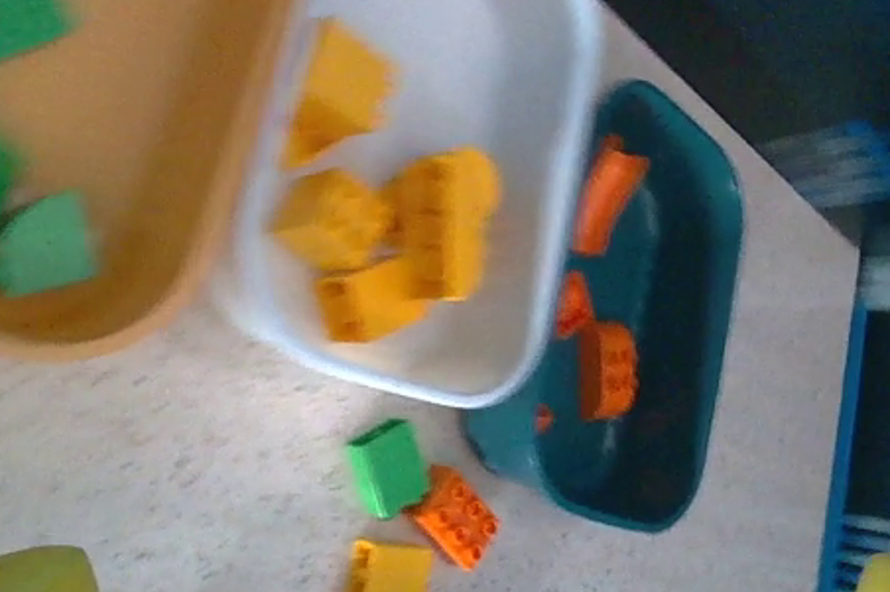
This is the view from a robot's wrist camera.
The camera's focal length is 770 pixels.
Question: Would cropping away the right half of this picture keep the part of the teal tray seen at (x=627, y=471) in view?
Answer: no

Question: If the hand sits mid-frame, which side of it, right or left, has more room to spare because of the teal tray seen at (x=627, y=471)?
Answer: left

